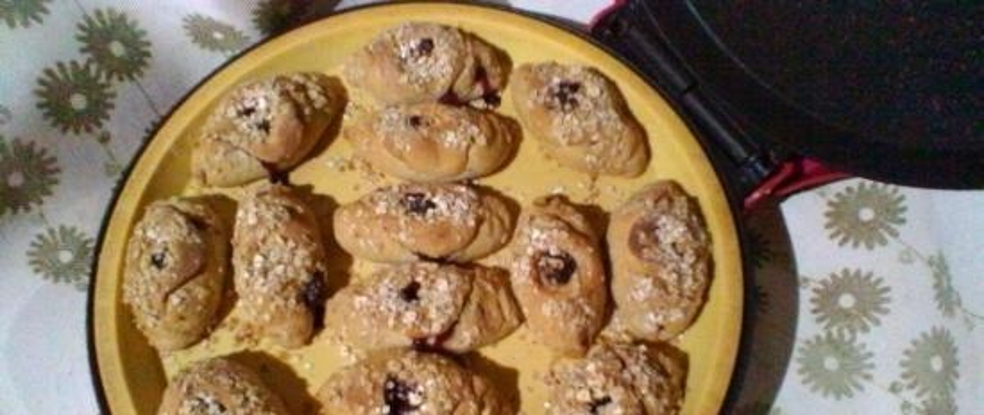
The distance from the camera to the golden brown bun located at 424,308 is 88 centimeters.
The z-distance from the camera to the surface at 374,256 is 91 centimeters.
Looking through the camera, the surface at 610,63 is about 91 centimeters away.
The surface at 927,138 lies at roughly 80 centimeters from the camera.
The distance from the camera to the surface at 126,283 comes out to 89 centimeters.
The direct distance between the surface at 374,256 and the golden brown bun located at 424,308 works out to 4 centimeters.
